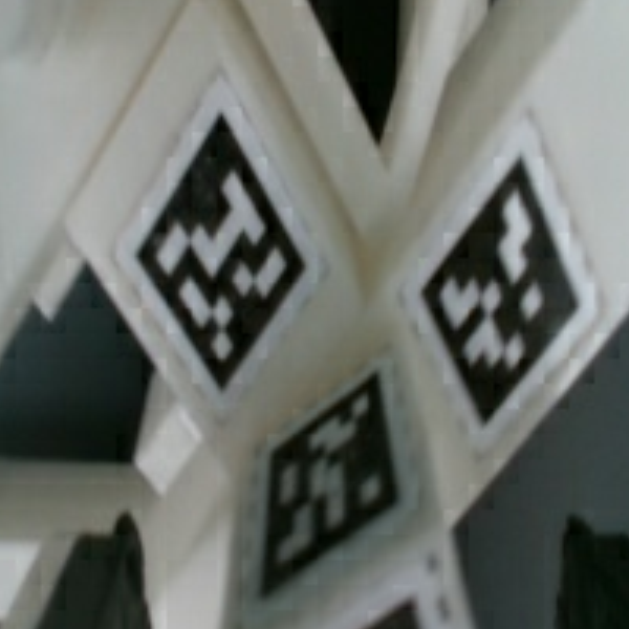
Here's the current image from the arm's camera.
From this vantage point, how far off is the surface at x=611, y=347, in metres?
0.198 metres.
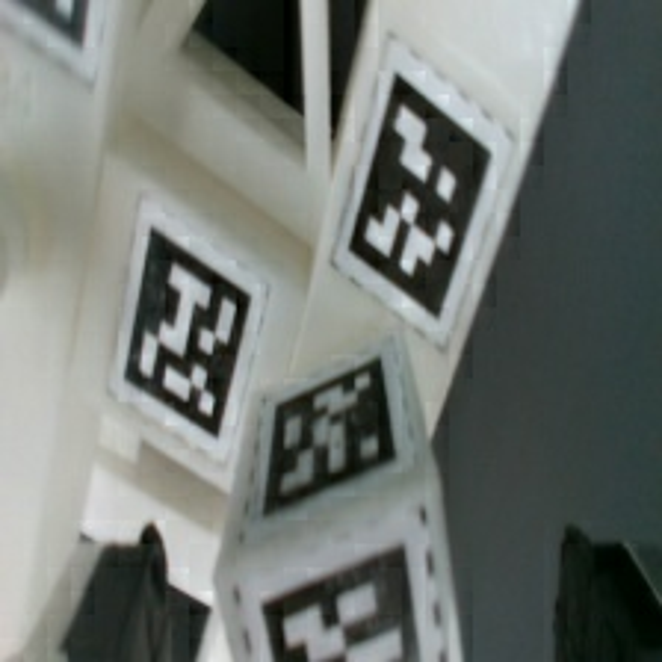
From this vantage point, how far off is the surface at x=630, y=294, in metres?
0.197 metres.
